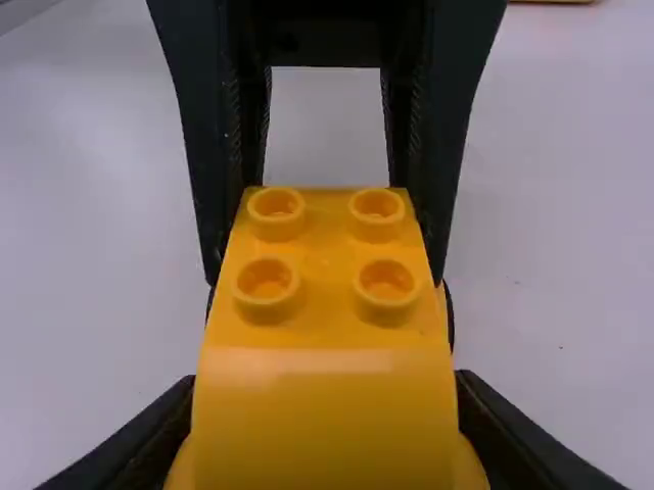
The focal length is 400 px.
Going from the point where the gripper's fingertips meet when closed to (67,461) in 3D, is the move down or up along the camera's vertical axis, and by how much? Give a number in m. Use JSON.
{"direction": "down", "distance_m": 0.018}

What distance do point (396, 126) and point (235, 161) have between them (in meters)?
0.049

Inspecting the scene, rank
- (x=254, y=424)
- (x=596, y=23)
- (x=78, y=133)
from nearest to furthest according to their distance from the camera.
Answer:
1. (x=254, y=424)
2. (x=78, y=133)
3. (x=596, y=23)

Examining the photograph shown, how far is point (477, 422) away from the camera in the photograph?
0.068m

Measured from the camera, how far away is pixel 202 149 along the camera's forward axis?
0.071m

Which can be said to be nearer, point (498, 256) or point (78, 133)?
point (498, 256)

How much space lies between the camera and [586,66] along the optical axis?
0.264 meters

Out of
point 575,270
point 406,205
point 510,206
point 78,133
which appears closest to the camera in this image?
point 406,205

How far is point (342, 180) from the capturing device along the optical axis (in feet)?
0.586

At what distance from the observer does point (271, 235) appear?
2.89 inches

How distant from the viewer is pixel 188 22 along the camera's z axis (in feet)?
0.221

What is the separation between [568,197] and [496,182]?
0.099 feet

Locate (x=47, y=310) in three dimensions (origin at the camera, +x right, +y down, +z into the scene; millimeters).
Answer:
(-93, 20, 131)

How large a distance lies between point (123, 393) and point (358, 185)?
0.118 metres

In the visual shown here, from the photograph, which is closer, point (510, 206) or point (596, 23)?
point (510, 206)

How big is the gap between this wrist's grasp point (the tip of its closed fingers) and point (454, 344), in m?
0.047

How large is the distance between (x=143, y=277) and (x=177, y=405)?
0.079m

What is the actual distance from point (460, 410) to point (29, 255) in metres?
0.157

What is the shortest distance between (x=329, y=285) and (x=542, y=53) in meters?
0.297

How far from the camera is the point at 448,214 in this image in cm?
7.8

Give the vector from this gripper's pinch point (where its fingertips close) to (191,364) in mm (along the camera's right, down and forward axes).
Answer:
(-41, -1, 23)

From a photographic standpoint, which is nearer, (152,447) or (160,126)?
(152,447)

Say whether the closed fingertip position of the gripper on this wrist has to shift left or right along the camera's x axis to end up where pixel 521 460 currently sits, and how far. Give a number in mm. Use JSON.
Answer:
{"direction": "right", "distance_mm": 27}

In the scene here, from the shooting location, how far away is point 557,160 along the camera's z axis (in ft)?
0.619

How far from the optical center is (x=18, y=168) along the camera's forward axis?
0.187 metres

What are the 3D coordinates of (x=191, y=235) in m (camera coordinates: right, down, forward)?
(-0.053, -0.006, 0.155)

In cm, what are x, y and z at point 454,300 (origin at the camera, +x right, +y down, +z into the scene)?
(4.2, 1.7, 13.3)
